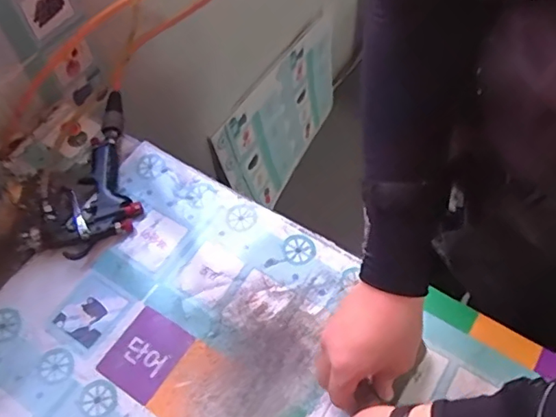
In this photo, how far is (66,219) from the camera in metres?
0.633

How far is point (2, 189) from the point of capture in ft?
1.896

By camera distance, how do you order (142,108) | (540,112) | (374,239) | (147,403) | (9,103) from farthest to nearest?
(142,108) → (9,103) → (147,403) → (374,239) → (540,112)

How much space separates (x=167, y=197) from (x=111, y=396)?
0.239 meters

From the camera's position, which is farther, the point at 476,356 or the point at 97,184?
the point at 97,184

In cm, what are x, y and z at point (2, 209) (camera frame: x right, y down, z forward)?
(-30.6, 0.1, 58.6)

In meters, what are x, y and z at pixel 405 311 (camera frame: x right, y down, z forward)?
(0.108, 0.088, 0.449)

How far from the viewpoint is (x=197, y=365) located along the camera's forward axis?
1.800 ft

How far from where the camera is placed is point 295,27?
1.221 metres

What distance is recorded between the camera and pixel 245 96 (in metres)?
1.167

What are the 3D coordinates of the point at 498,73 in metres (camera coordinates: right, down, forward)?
(0.163, -0.100, 0.394)

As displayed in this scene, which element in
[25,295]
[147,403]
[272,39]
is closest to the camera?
[147,403]

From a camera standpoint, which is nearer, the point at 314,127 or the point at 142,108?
the point at 142,108

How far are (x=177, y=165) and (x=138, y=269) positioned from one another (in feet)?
0.477

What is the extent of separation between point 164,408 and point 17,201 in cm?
29.0

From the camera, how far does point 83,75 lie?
2.417ft

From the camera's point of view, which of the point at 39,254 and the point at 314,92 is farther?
the point at 314,92

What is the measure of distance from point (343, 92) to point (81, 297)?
4.341ft

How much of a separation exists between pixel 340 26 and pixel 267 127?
1.450ft

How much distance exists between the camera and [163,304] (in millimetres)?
584

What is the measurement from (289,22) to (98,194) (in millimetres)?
737

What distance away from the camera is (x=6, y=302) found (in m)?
0.584

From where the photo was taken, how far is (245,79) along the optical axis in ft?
3.794
